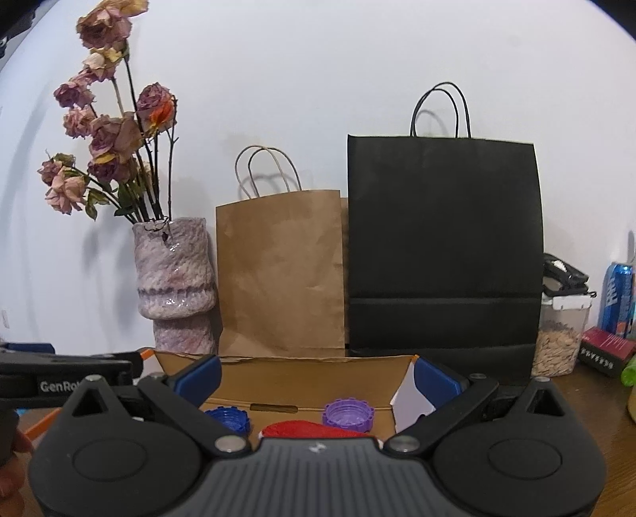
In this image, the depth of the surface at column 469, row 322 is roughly 32.5 cm.
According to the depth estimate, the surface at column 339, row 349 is 39.3 cm from the camera.
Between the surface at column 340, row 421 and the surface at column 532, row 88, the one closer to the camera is the surface at column 340, row 421.
